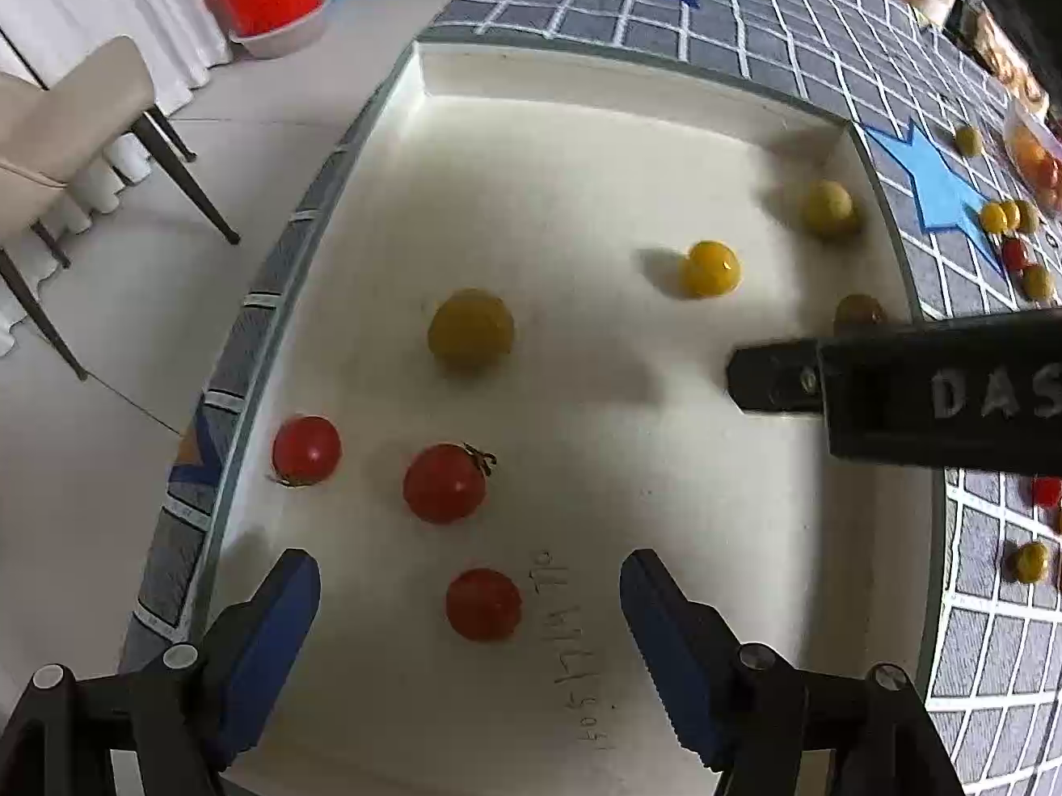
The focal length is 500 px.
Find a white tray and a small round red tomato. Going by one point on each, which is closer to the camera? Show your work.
White tray: at (546, 179), depth ≈ 18.1 cm
Small round red tomato: at (484, 603), depth ≈ 11.9 cm
Depths: 11.9 < 18.1
Closer to the camera: small round red tomato
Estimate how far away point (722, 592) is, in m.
0.129
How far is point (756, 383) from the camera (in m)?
0.121
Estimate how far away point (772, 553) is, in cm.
13.1
